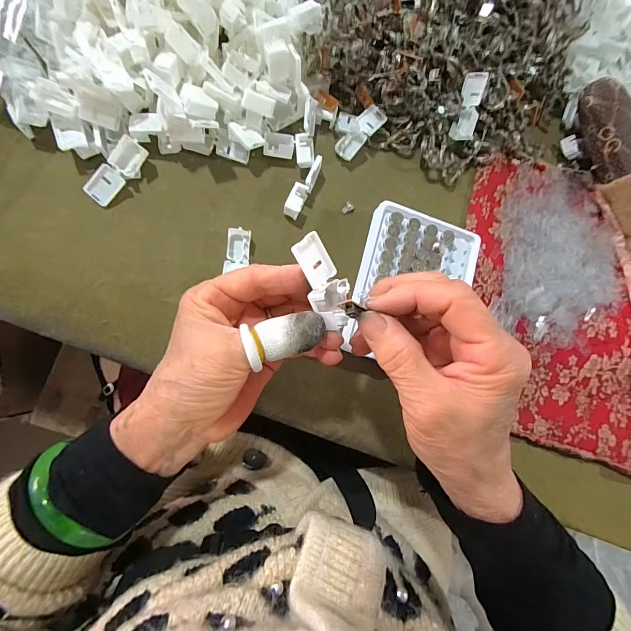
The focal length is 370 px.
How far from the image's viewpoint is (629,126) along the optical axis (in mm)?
347

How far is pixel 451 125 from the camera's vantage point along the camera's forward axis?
348 mm

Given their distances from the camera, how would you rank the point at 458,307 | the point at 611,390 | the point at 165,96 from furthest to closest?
1. the point at 611,390
2. the point at 165,96
3. the point at 458,307

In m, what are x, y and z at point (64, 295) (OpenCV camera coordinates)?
(-0.191, -0.015, 0.279)

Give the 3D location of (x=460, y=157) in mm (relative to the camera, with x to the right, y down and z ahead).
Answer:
(140, -152, 353)

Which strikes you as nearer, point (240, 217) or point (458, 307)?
point (458, 307)

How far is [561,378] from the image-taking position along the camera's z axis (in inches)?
13.46

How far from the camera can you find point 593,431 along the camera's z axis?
1.100 ft

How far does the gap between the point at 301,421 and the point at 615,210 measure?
36.9 cm

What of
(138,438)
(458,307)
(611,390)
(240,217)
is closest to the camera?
(458,307)

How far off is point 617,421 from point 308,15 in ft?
1.454

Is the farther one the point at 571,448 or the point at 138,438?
the point at 571,448

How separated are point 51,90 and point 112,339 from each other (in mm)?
184

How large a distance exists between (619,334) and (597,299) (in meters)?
0.037

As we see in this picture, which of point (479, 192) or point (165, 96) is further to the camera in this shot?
point (479, 192)

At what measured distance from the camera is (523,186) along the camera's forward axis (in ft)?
1.185

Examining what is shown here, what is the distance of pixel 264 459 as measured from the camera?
347mm

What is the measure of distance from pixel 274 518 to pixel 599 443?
29.9cm

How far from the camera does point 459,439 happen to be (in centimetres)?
17.6

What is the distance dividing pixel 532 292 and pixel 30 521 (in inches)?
16.32

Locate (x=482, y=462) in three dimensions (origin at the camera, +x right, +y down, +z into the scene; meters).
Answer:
(0.082, 0.072, 0.180)

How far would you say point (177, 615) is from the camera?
184 mm

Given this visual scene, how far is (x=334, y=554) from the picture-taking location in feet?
0.704
